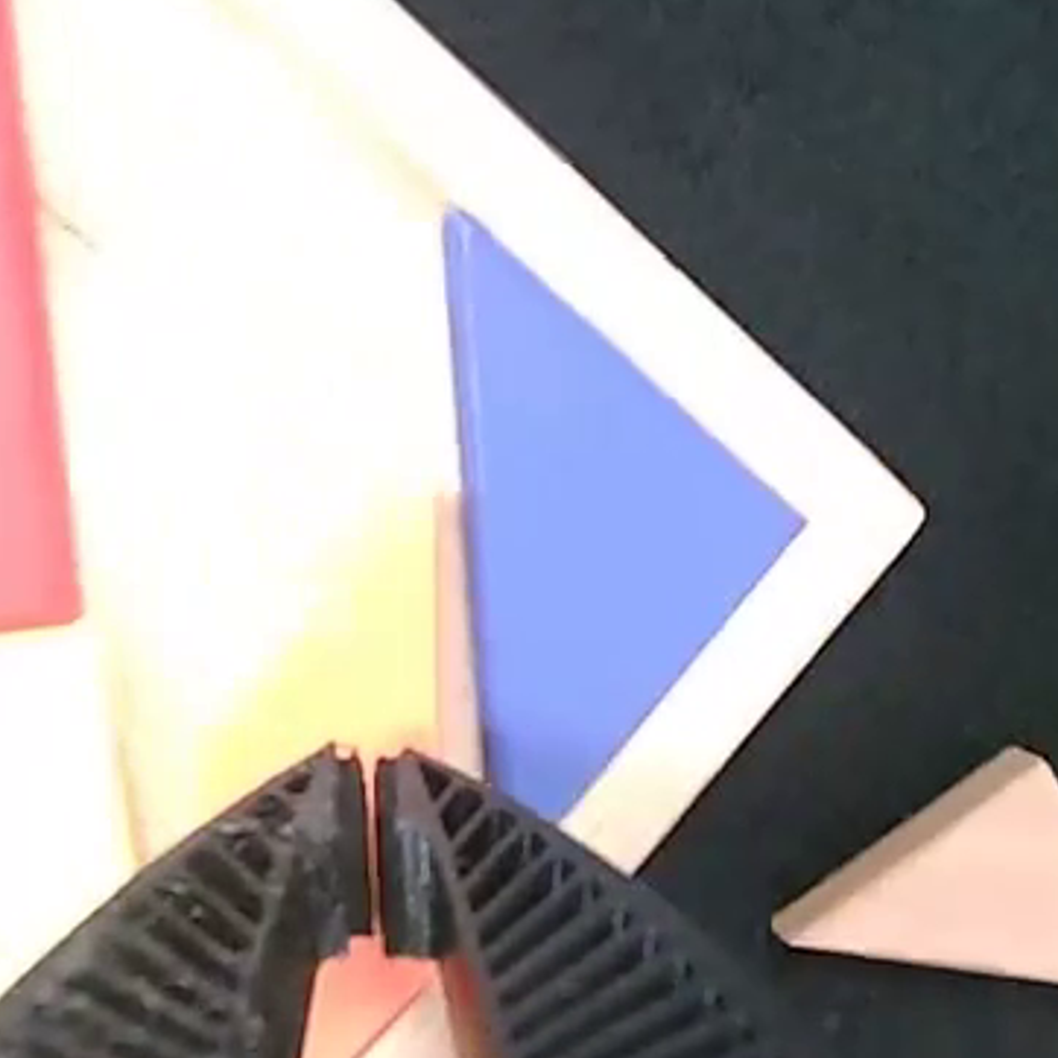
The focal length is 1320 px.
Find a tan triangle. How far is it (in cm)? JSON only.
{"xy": [995, 881], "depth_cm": 15.1}
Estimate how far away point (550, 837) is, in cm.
11.6
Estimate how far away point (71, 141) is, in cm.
12.9
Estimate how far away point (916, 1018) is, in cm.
15.9
